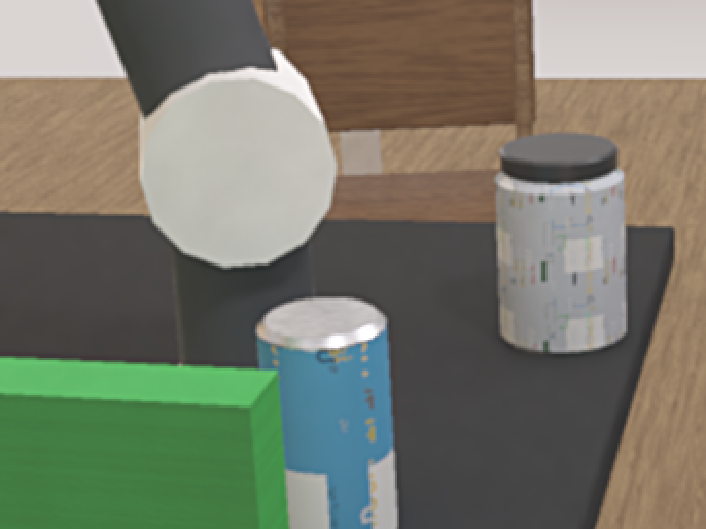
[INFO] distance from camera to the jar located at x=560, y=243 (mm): 1150
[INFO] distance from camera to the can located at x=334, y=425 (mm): 907
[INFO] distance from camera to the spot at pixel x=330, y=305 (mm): 940
